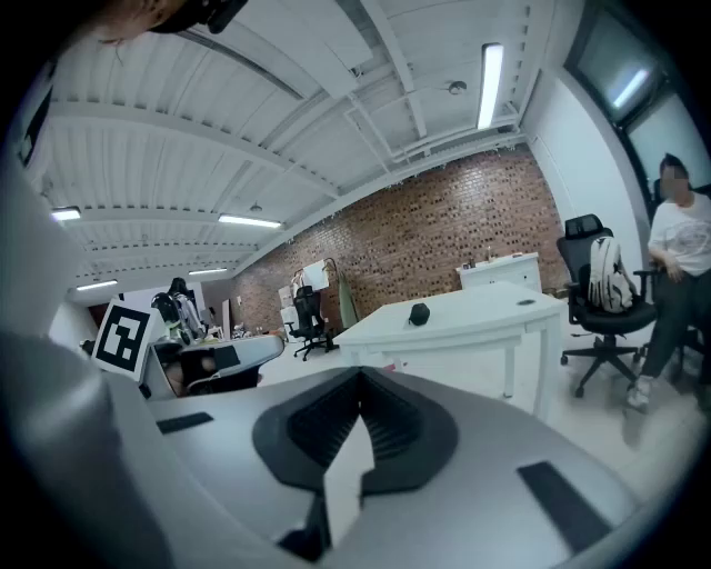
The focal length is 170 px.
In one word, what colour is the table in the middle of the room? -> White
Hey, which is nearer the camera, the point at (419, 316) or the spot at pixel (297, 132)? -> point at (419, 316)
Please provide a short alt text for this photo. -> A wide-angle view of an indoor workspace with desks, office chairs and a person at the right.
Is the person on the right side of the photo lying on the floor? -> No, they are not.
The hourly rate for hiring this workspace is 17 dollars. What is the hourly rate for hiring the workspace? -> 17 dollars
